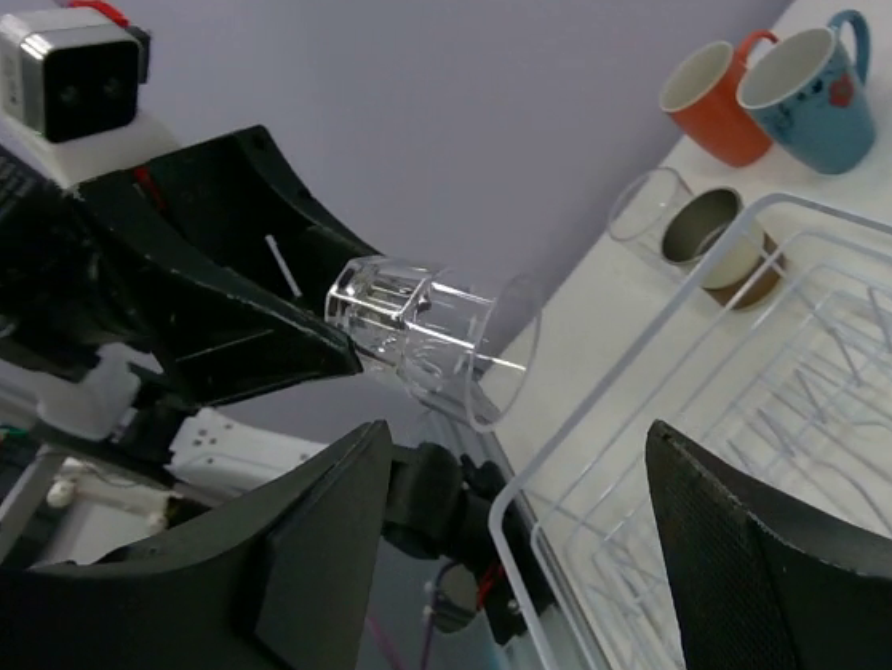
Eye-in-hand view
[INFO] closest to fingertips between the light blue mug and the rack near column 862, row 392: The rack.
